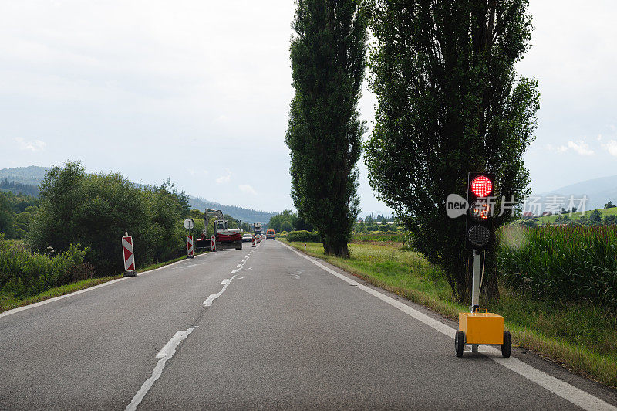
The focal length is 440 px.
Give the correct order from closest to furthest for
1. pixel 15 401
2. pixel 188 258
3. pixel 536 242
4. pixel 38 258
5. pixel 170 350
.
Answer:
pixel 15 401 < pixel 170 350 < pixel 536 242 < pixel 38 258 < pixel 188 258

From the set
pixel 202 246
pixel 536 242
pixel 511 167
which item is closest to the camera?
pixel 511 167

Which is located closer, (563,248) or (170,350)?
(170,350)

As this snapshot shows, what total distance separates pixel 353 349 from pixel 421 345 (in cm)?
87

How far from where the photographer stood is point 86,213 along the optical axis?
19047 millimetres

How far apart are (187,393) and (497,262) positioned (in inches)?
332

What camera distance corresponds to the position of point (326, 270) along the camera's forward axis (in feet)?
56.4

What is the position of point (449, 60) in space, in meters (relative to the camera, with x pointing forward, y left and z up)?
(9.21, -2.98, 3.06)

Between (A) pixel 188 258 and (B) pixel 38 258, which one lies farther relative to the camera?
(A) pixel 188 258

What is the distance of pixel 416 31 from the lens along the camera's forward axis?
9.44 m

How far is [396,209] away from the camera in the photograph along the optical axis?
9.94m

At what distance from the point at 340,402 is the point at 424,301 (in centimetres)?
545

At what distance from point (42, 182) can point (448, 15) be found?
17627mm

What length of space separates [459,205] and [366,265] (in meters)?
13.3

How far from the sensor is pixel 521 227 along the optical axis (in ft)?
38.5

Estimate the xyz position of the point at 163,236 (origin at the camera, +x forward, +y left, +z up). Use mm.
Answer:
(26312, 8786, -1888)

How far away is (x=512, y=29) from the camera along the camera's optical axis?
9445 millimetres

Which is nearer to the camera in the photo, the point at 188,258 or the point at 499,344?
the point at 499,344

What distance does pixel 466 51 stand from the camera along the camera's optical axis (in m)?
9.15

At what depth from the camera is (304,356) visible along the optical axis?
4.89 metres

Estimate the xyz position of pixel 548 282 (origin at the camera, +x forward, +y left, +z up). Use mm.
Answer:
(9000, -4966, -1586)

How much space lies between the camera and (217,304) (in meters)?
8.81

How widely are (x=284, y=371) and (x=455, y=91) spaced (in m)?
6.97
